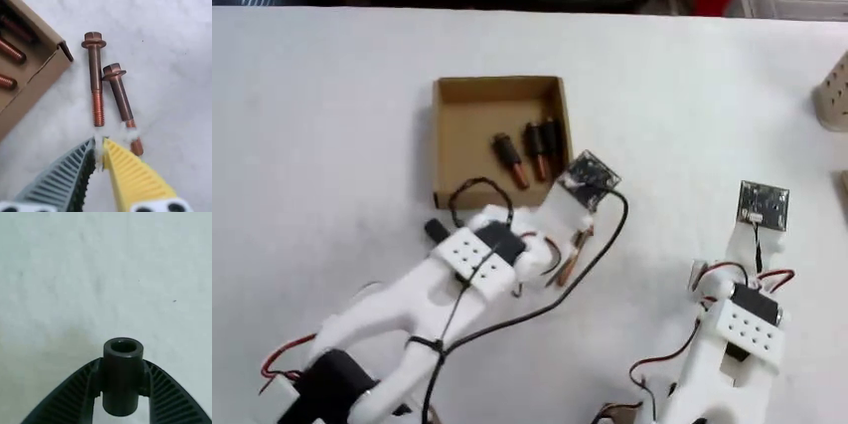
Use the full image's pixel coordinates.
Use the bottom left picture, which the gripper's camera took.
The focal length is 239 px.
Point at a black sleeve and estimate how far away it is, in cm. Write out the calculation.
Pixel: (121, 375)
Endpoints: (122, 416), (124, 338)
Apparent span = √((124 − 122)² + (416 − 338)²) = 78 px
Physical span ≈ 4.1 cm
Depth = focal length × physical span ÷ apparent span = 239 × 4.1 ÷ 78 = 12.6 cm
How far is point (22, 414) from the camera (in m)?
0.15
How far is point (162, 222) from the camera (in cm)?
16.8
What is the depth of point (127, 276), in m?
0.16
